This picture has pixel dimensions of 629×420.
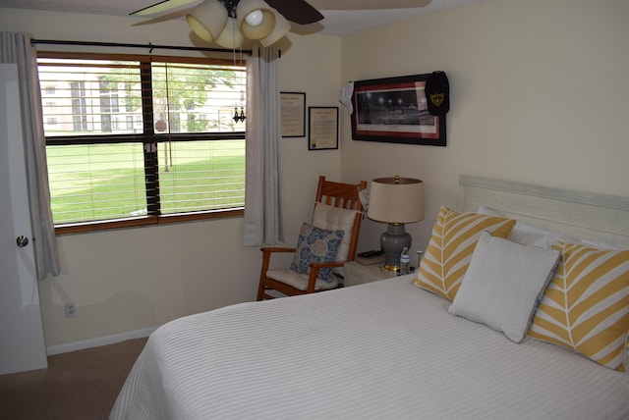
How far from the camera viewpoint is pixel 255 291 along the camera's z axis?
4.38m

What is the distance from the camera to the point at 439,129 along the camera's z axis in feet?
11.4

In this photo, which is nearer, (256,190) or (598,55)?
(598,55)

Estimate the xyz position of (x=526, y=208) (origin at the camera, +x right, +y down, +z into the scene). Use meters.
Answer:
(1.22, -0.01, 2.92)

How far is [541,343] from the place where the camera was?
2254mm

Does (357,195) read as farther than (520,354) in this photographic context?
Yes

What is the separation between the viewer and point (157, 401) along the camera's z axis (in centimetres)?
212

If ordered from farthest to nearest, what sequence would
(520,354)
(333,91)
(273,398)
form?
(333,91) > (520,354) > (273,398)

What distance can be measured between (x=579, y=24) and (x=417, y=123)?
1.27m

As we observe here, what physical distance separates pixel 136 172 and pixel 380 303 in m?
2.14

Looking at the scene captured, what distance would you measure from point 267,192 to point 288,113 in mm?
705

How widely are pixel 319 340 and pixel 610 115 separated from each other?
1793 mm

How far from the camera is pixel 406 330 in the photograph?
238cm

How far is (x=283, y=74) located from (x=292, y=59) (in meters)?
0.15

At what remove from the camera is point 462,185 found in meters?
3.34

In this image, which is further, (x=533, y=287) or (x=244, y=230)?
(x=244, y=230)

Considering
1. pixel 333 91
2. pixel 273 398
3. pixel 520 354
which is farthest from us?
pixel 333 91

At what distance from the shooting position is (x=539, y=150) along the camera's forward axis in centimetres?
287

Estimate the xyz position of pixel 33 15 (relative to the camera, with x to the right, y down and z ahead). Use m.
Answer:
(-1.82, -1.27, 3.30)

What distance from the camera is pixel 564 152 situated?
273 centimetres

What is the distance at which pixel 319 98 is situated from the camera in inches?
174

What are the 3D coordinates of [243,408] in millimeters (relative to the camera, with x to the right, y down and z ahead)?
(-246, 688, 1757)

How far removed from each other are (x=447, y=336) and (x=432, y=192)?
4.91 ft
